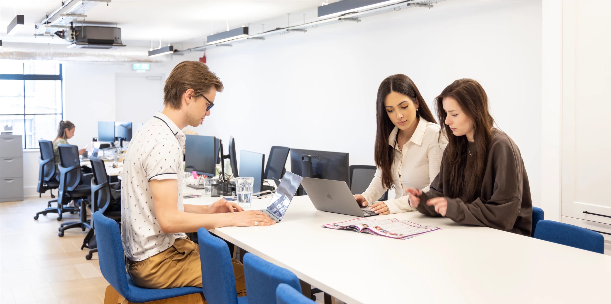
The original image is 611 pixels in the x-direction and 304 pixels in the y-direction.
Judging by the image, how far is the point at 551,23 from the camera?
121 inches

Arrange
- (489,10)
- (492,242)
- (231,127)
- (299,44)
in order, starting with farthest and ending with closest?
(231,127) > (299,44) > (489,10) > (492,242)

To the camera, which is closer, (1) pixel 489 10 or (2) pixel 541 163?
(2) pixel 541 163

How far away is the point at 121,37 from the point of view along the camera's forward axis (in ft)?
31.1

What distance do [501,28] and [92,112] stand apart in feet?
27.1

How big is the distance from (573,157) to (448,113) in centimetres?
136

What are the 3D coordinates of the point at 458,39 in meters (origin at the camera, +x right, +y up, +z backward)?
(1.59, 1.17, -4.87)

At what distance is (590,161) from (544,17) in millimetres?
1009

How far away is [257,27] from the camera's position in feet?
26.7

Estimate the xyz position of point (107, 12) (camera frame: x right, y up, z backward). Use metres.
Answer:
(-2.97, 2.09, -7.02)

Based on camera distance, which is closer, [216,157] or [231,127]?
[216,157]

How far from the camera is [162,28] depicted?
333 inches

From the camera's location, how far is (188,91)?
2.08m

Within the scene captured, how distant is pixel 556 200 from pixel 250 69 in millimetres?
6416

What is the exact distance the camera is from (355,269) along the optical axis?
150cm

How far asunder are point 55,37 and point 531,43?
27.9ft

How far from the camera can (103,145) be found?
7.62m

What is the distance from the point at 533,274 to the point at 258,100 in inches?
287

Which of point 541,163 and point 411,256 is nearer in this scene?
point 411,256

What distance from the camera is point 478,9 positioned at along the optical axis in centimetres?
468

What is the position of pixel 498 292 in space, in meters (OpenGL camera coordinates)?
(0.53, -0.39, -1.30)

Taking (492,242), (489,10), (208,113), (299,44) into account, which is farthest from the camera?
(299,44)

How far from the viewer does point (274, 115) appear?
8.00 metres
